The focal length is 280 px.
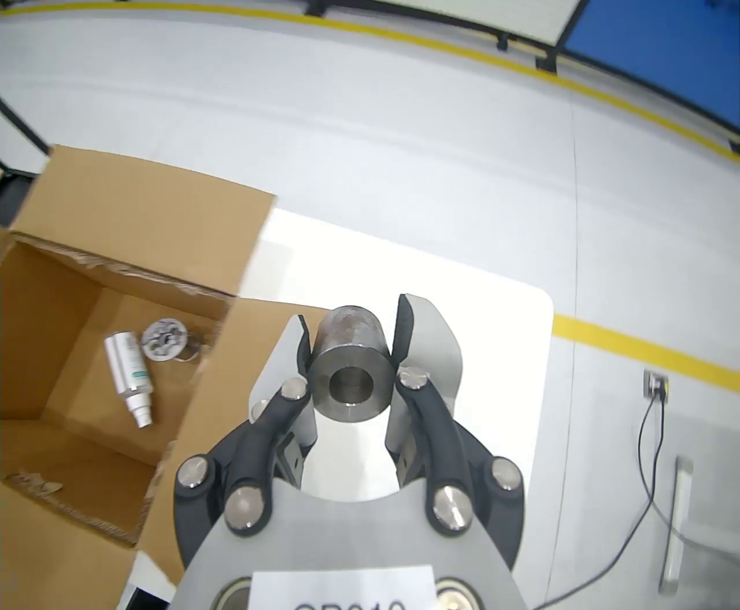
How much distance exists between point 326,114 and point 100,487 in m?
1.588

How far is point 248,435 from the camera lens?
0.074 meters

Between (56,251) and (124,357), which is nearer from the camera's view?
(56,251)

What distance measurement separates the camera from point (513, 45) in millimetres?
1601

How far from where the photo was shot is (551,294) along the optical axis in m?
1.092

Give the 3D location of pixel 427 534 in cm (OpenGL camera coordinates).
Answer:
(1.4, -4.8, -5.6)

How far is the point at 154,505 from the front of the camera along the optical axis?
0.226 meters

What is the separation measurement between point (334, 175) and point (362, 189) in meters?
0.144

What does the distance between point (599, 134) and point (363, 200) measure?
4.709ft

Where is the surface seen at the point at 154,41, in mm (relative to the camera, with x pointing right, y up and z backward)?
(-1231, 1583, -1512)

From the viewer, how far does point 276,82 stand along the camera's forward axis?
4.693 ft

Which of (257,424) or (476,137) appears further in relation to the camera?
(476,137)

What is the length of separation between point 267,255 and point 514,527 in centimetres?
46.2

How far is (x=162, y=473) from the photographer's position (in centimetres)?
23.5

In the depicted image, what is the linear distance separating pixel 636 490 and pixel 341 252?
1271mm

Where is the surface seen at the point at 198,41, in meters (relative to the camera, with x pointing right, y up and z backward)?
(-0.955, 1.555, -1.521)

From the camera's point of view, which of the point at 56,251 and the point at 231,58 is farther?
the point at 231,58

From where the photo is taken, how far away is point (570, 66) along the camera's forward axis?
61.68 inches

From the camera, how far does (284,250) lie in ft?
1.529

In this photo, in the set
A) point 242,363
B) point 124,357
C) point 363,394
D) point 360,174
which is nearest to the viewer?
point 363,394

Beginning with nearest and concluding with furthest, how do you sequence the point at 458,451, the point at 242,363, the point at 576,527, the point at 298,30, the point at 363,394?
the point at 458,451 → the point at 363,394 → the point at 242,363 → the point at 576,527 → the point at 298,30

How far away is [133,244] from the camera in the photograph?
0.289 m

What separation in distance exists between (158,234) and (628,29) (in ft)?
8.051
